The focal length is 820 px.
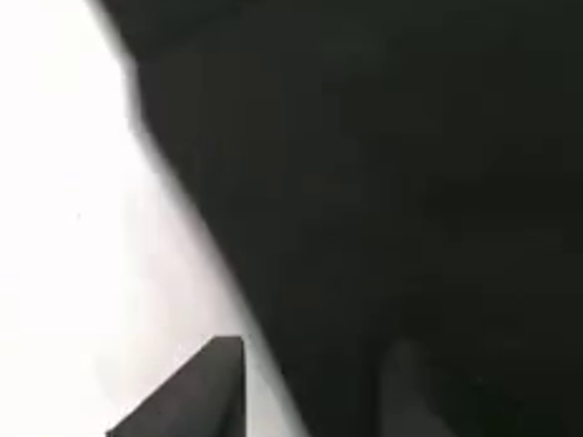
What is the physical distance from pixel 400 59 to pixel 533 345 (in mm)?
43

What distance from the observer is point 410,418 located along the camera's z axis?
93 mm

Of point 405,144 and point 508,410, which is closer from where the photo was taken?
point 508,410

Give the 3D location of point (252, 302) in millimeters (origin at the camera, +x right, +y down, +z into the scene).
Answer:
(-6, 12, 118)

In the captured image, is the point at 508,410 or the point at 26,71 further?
the point at 26,71

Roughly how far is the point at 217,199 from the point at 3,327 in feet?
0.131

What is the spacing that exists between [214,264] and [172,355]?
0.050 ft

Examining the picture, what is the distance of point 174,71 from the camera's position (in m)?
0.116

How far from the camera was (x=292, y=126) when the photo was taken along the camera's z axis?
0.115 metres

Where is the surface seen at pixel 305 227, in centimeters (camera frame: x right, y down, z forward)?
(0.2, 0.1, 11.6)

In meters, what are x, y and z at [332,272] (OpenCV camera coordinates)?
(0.006, 0.008, 0.116)

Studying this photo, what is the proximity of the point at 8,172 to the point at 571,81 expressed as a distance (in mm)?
81

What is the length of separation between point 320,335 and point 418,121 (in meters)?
0.033

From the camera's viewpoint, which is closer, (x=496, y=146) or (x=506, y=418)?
(x=506, y=418)

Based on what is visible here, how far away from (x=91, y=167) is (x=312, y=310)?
0.127 feet

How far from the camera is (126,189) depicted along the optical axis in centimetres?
11.9

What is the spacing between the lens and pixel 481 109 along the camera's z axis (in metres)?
0.112

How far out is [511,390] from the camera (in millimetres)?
114

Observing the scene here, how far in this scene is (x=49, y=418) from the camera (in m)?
0.124

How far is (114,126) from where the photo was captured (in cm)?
11.8

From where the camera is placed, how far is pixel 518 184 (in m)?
0.112
